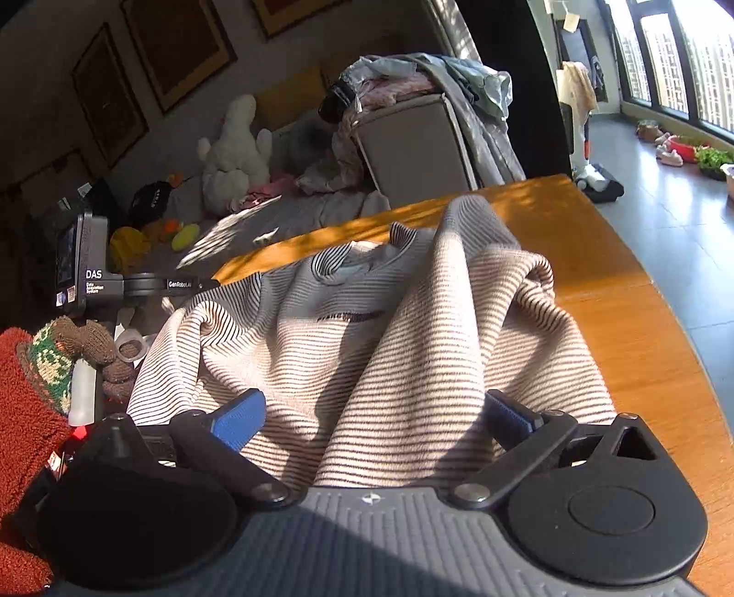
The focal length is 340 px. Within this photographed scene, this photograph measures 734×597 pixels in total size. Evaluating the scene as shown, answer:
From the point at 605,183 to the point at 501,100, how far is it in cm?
82.0

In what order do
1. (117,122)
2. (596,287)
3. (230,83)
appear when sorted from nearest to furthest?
(596,287), (230,83), (117,122)

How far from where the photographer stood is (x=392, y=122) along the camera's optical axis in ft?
2.41

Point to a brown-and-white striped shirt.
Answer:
[367, 312]

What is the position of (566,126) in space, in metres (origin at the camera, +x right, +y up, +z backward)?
(0.896, 0.851, -1.212)

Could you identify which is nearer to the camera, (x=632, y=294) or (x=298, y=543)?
(x=298, y=543)

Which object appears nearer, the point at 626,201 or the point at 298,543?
the point at 298,543

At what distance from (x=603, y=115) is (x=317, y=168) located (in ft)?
11.24

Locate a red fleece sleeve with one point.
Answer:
[23,413]

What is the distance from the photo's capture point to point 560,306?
0.22 m

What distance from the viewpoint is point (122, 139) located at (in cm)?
184.7

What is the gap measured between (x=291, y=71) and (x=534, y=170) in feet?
4.16

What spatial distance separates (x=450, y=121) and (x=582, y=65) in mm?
1091

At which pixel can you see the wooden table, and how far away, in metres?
(620, 322), 0.185 metres

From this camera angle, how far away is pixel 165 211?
72.58 inches

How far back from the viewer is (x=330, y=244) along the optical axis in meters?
0.47

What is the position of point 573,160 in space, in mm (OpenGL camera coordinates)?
(969, 730, -1317)

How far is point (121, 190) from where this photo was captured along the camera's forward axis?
84.14 inches

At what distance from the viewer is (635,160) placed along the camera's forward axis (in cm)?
158.7

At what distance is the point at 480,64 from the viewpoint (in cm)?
82.6
